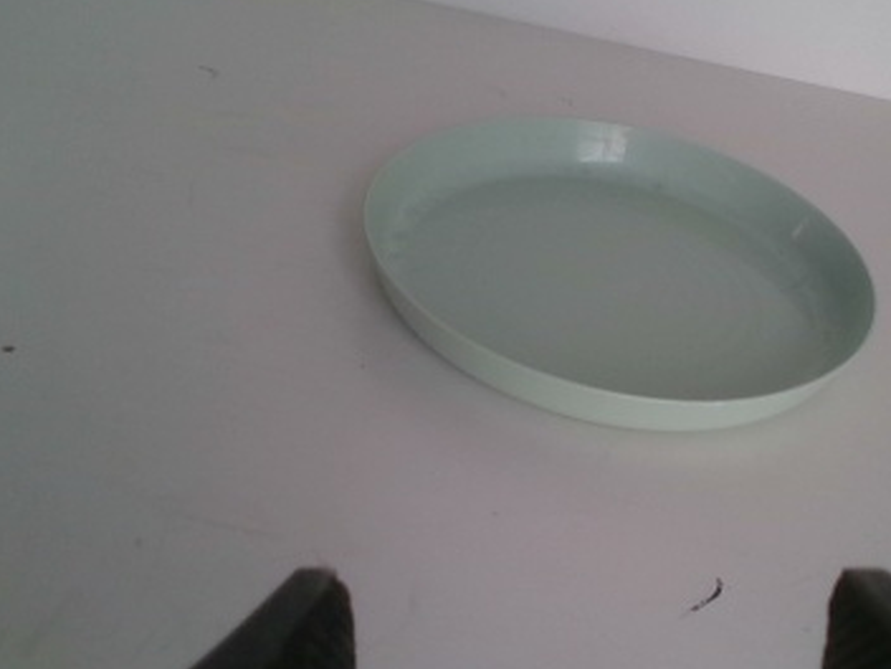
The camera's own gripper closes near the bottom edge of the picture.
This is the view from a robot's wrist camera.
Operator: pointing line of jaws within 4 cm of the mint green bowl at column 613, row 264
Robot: No
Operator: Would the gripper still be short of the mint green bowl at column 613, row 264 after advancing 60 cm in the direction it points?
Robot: No
